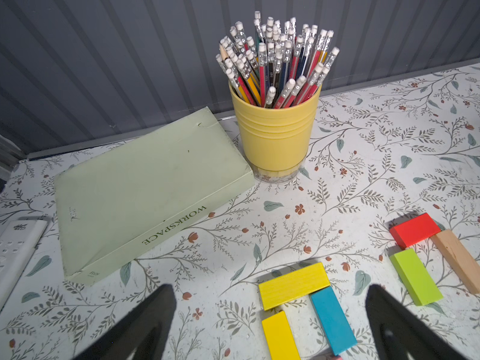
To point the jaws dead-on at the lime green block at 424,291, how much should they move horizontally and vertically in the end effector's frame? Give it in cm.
19.3 cm to the right; 14.2 cm down
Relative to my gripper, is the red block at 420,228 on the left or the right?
right
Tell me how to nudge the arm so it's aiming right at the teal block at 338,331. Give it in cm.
8.0 cm to the right; 16.5 cm down
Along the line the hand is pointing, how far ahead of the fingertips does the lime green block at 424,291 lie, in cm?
10.2 cm
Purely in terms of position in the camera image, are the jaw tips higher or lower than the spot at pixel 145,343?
higher
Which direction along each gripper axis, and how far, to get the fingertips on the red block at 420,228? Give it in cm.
21.9 cm to the right; 10.3 cm down; 16.8 cm forward
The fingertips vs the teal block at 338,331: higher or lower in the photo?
higher
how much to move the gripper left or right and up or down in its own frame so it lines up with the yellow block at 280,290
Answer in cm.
1.4 cm to the right; 14.8 cm down
